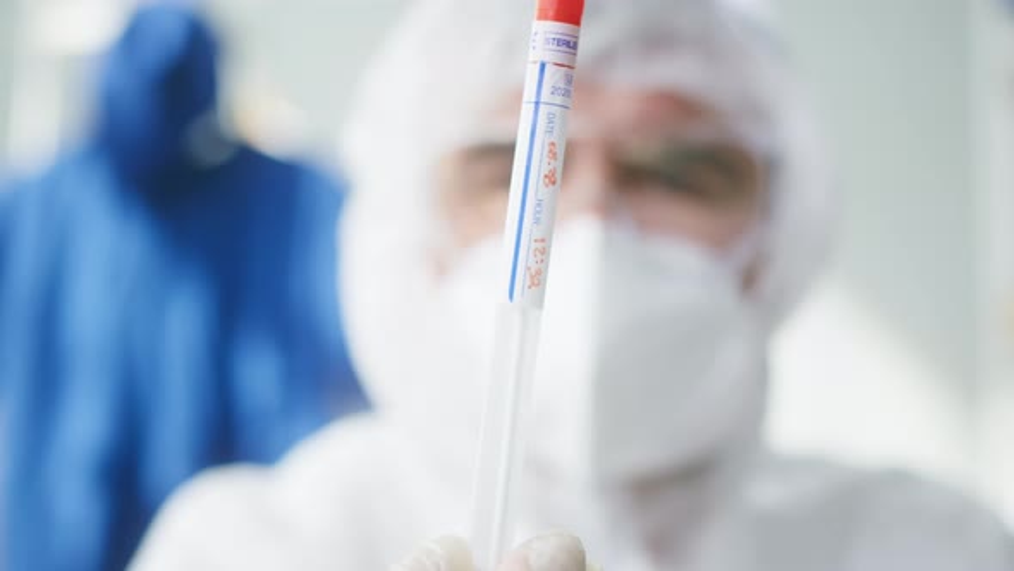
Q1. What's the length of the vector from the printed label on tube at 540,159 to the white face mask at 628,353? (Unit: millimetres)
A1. About 198 mm.

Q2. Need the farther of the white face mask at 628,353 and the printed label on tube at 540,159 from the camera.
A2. It's the white face mask.

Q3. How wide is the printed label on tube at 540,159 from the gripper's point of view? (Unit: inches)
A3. About 0.5 in, judging by the image.

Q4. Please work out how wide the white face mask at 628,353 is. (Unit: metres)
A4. Approximately 0.146 m.

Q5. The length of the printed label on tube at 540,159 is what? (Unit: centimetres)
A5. Best guess, 8.1 cm.

